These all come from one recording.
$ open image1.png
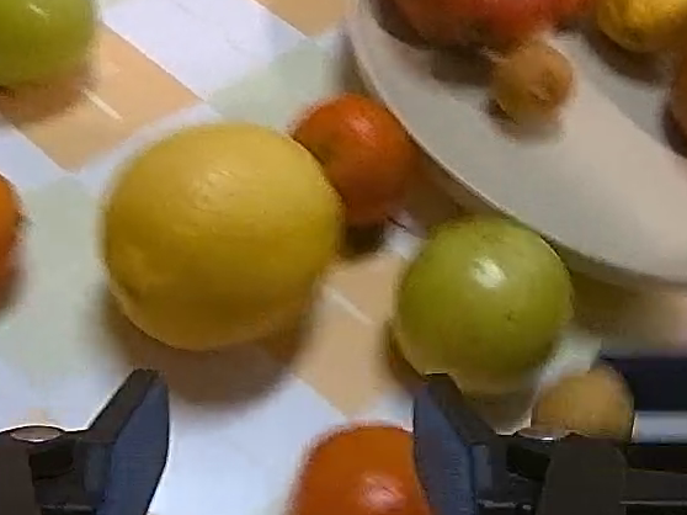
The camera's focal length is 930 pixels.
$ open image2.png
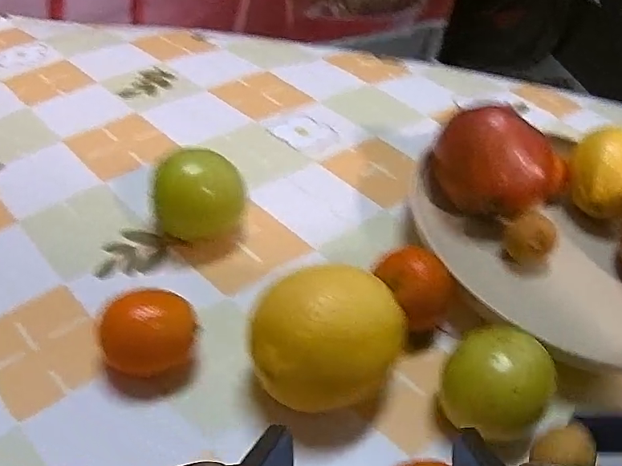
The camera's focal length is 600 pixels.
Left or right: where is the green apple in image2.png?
left

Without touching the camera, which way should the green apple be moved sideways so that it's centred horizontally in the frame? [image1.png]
right

